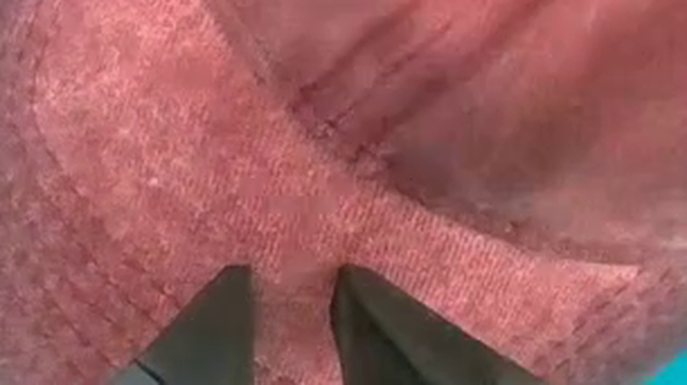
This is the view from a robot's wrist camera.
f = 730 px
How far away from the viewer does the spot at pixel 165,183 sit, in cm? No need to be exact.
Around 10 centimeters.
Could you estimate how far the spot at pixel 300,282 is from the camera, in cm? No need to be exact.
I'd say 11 centimeters.
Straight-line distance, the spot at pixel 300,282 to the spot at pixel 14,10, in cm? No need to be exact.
roughly 6 centimeters
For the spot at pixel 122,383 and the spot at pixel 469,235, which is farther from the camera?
The more distant is the spot at pixel 469,235.
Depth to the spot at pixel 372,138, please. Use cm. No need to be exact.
10 centimeters, roughly.
